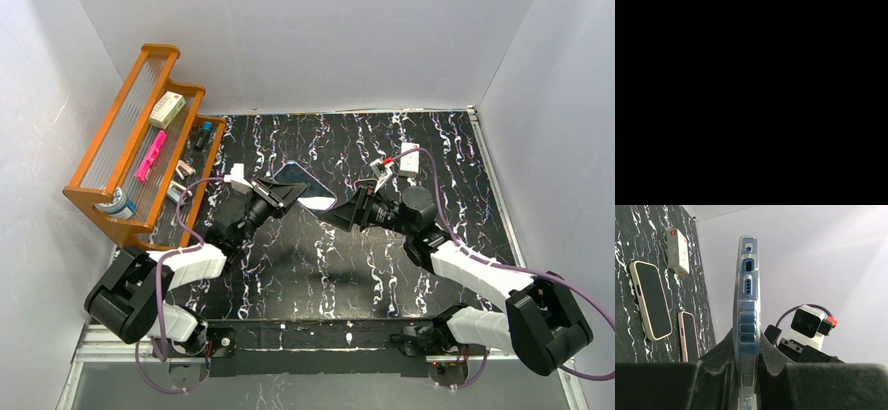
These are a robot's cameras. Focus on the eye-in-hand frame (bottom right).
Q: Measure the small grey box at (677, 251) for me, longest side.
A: around 12 cm
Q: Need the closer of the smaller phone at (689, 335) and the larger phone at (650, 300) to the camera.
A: the larger phone
